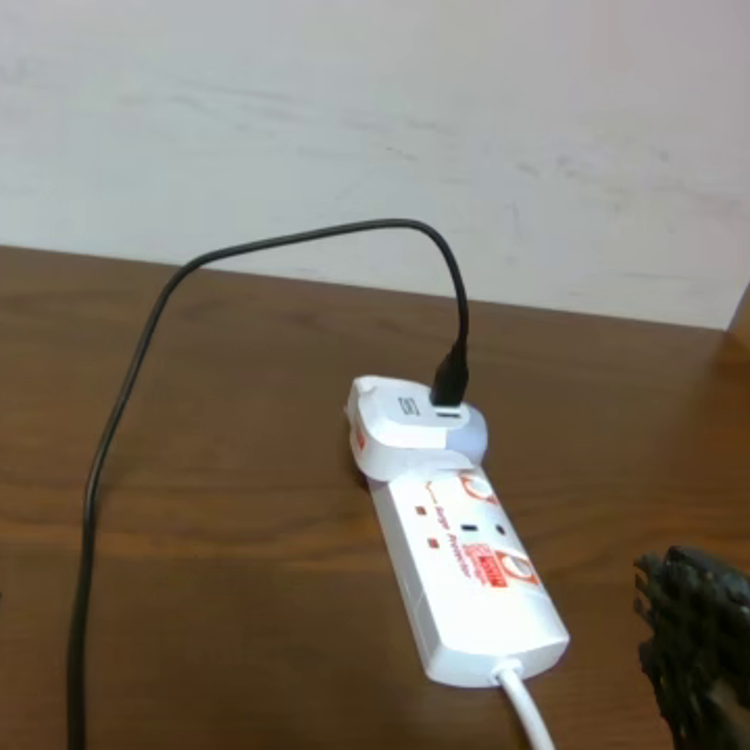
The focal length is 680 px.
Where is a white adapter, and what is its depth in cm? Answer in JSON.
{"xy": [490, 632], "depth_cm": 27.8}
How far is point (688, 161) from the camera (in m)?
0.612
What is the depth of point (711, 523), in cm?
39.8
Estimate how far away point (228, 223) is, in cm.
59.8
